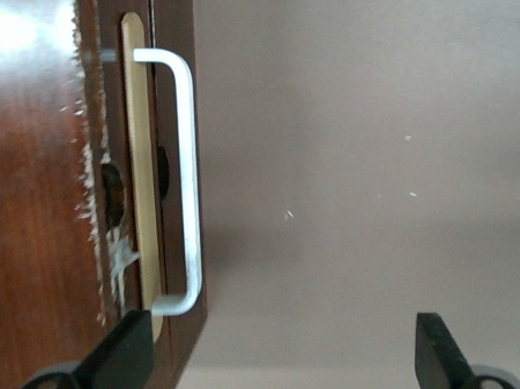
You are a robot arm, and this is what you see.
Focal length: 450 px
In this image, how far are the gripper's fingertips from the white handle? A rough figure will do. Answer: 149 mm
